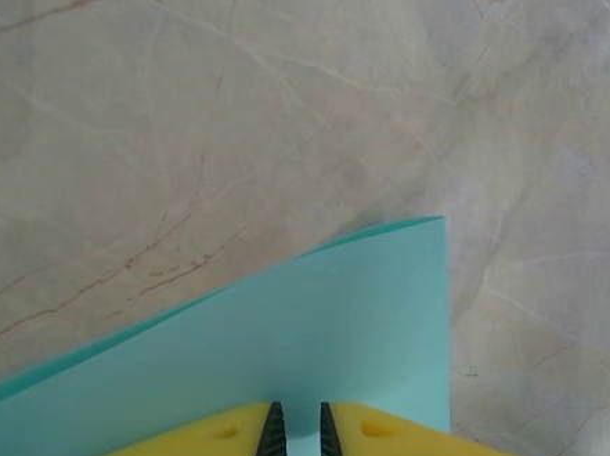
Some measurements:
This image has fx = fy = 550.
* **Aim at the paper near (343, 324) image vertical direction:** Up.
